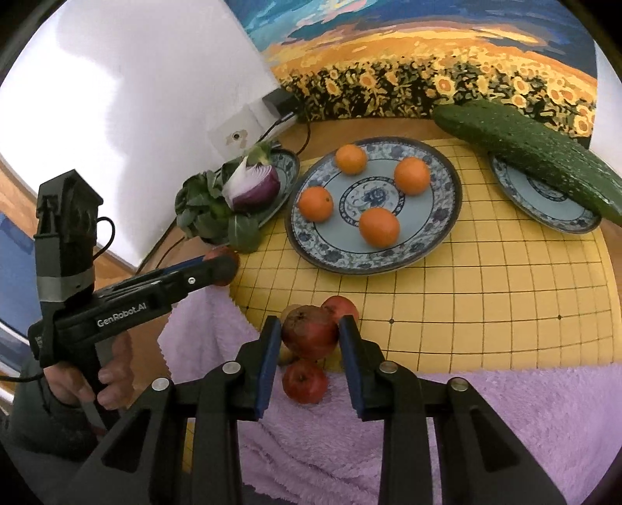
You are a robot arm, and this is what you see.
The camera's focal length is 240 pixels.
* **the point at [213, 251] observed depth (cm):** 19.6
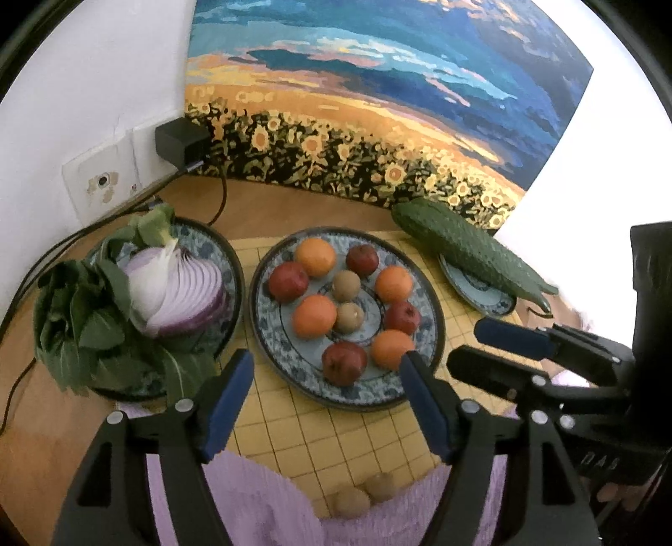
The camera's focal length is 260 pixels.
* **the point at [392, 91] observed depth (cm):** 21.5
